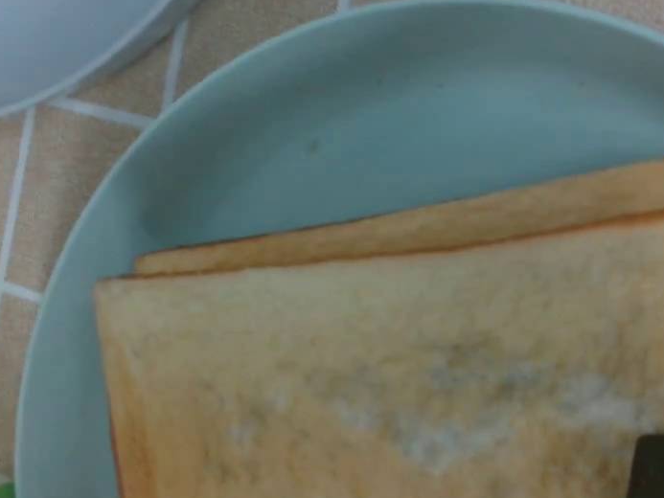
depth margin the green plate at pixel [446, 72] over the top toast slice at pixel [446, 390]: 5.0 cm
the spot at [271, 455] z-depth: 13.6 cm
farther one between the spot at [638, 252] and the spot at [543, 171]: the spot at [543, 171]
